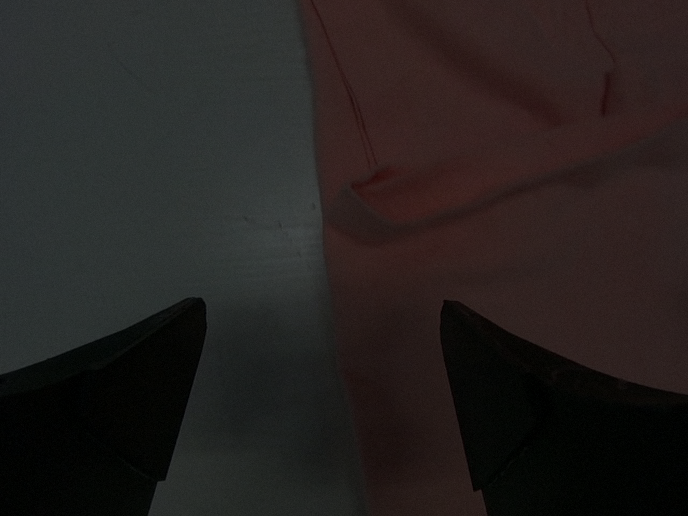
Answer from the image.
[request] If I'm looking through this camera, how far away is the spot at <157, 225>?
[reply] It's roughly 22.4cm from the lens.
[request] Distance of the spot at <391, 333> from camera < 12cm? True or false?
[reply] False
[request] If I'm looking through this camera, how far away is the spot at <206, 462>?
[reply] Roughly 22.1cm from the viewpoint.
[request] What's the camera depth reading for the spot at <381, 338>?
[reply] It's about 22.1cm away.
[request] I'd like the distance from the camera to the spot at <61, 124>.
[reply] About 22.4cm.
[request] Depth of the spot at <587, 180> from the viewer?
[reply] That's 22.3cm.
